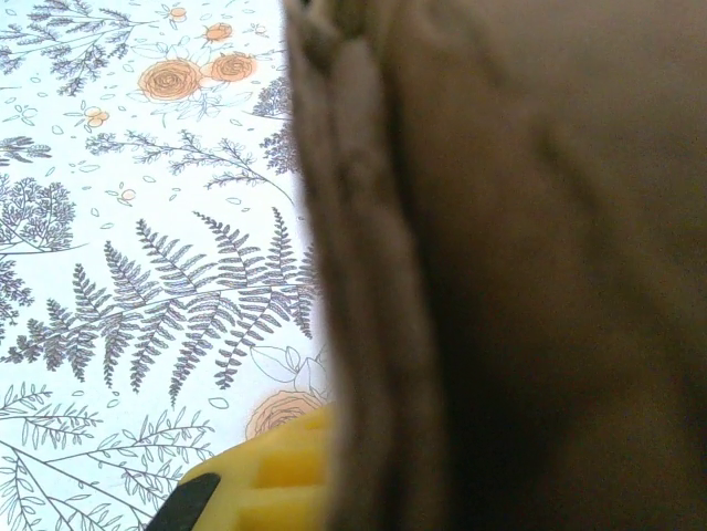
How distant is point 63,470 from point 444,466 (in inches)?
7.09

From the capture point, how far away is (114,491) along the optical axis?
175mm

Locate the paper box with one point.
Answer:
(530, 266)

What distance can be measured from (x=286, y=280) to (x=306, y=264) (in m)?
0.013

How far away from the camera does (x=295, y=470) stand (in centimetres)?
7.3

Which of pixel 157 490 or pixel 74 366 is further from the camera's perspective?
pixel 74 366

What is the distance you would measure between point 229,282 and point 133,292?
0.156 ft

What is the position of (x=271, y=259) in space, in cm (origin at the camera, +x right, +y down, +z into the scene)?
(-4.5, -0.4, 22.7)

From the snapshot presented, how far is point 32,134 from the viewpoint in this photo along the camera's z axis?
25.6cm

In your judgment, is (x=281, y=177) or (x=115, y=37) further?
(x=115, y=37)

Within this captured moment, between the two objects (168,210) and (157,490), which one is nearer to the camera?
(157,490)

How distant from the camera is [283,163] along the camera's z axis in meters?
0.256

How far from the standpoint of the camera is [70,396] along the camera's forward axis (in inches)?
7.49

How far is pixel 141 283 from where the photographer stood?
217mm

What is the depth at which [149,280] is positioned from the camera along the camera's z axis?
217mm

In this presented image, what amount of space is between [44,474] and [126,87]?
0.227m

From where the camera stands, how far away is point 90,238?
0.226 meters

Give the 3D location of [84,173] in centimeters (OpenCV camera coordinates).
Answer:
(-15.7, -5.3, 24.5)
